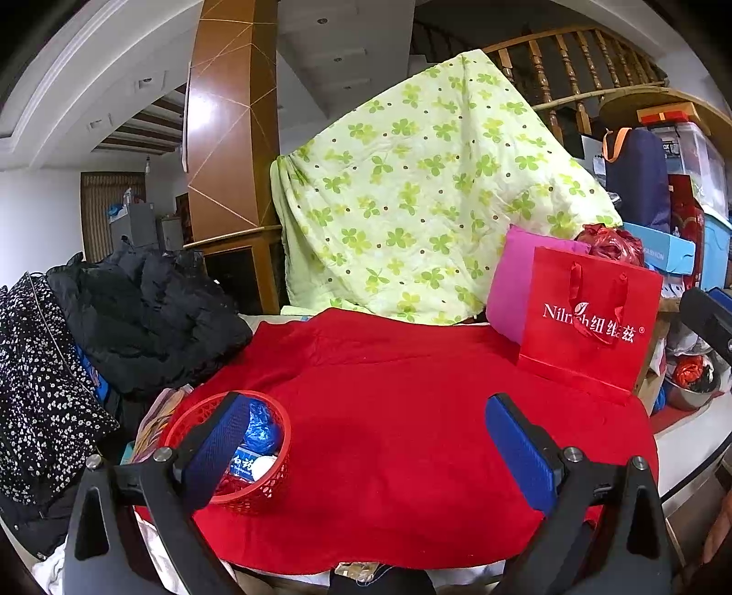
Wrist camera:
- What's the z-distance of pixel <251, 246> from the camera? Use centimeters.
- 113.0 centimeters
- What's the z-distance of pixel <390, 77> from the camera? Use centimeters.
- 288.9 centimeters
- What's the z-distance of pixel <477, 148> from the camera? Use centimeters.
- 95.7 centimeters
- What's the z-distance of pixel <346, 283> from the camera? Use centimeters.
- 117.8 centimeters
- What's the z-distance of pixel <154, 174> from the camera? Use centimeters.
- 351.4 centimeters
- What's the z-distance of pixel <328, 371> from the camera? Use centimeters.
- 80.6 centimeters
